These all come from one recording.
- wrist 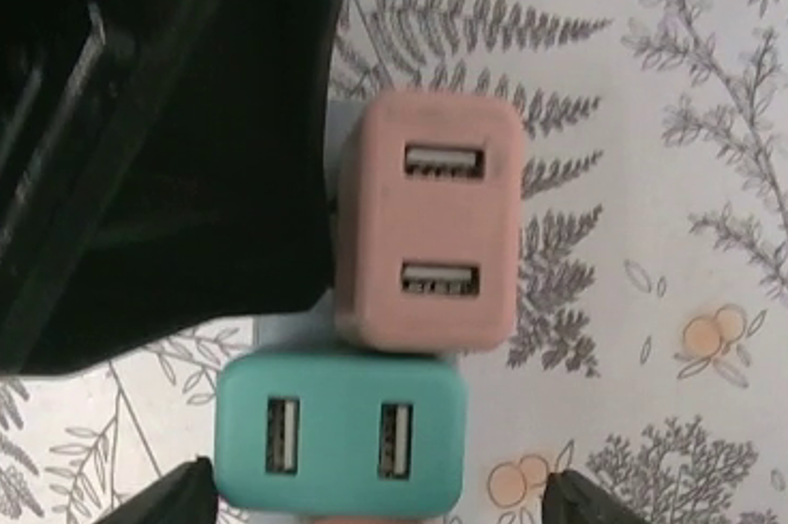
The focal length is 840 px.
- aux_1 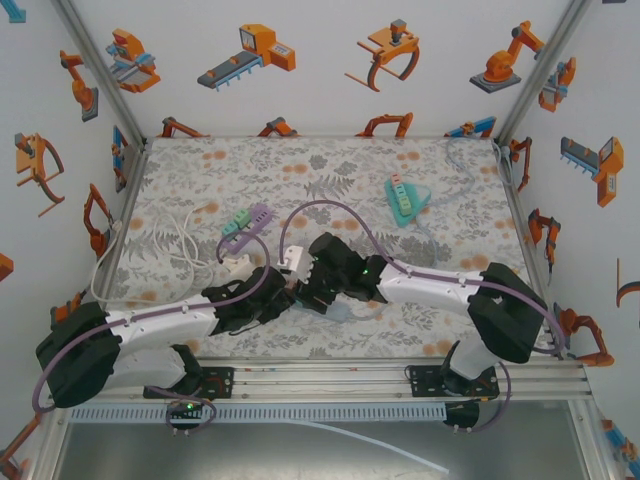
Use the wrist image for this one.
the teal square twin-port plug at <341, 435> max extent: 39mm
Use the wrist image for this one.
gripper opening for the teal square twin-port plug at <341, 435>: 26mm
